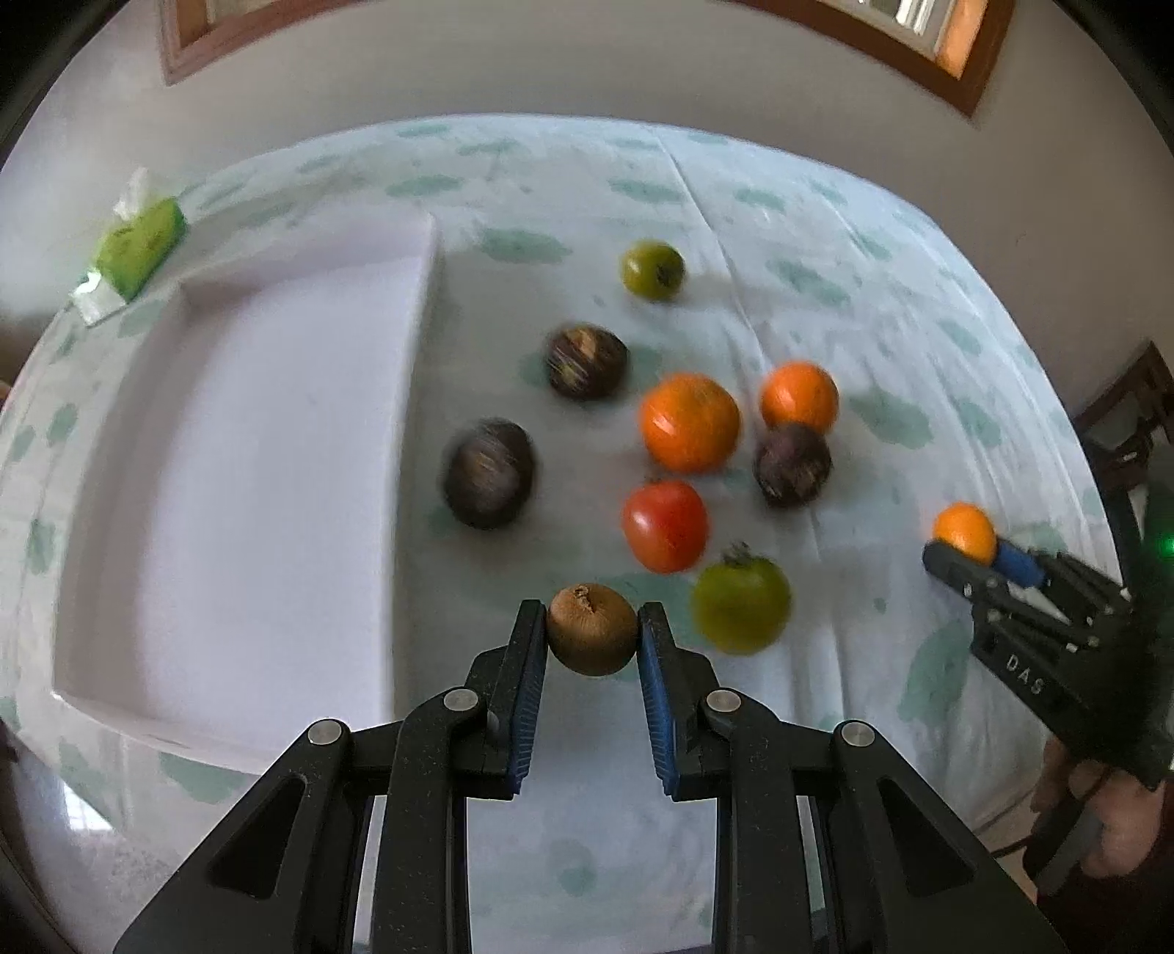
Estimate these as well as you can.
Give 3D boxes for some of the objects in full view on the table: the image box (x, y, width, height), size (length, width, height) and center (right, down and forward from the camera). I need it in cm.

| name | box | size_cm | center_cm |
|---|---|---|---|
| green tomato | [691, 545, 101, 110] | [3.3, 3.0, 3.1] | [5.1, 4.7, 15.0] |
| red tomato | [622, 480, 87, 94] | [2.9, 2.9, 2.7] | [2.7, 2.2, 16.4] |
| dark purple fruit | [442, 418, 94, 112] | [3.5, 3.3, 3.1] | [-3.6, 0.2, 16.6] |
| dark purple fruit | [753, 422, 79, 86] | [3.2, 2.9, 2.8] | [8.7, -0.3, 18.4] |
| dark purple fruit | [547, 325, 81, 76] | [3.5, 2.6, 2.5] | [-0.1, -4.9, 20.1] |

